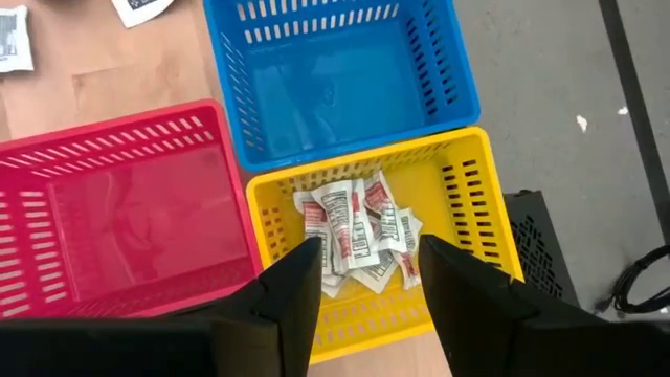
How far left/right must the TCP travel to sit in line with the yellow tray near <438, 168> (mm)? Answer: Right 67 millimetres
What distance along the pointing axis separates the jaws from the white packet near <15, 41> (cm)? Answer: 15.9 centimetres
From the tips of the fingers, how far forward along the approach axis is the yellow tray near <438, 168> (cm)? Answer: 15.3 centimetres
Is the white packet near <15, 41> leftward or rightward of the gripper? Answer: Left
